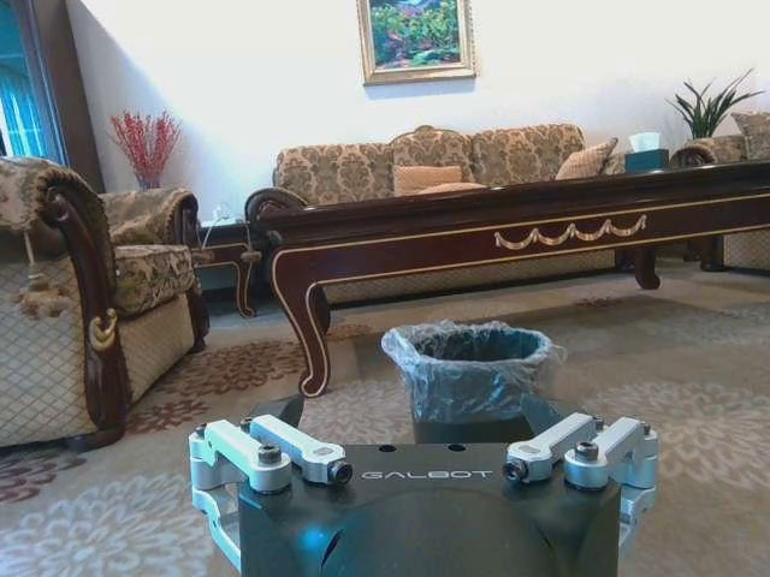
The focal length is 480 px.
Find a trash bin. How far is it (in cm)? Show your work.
Location: (466, 373)
Endpoints: (404, 382), (552, 382)
Span in the image = 552 - 404 = 148 px
Actual span: about 20.4 cm
Depth = focal length * actual span / span in the image = 480 * 20.4 / 148 = 66.2 cm
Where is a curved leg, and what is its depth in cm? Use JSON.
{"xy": [645, 275], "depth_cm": 217.4}
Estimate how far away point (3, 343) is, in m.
1.028
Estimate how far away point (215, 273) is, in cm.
307.0
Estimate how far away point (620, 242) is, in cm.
132.0
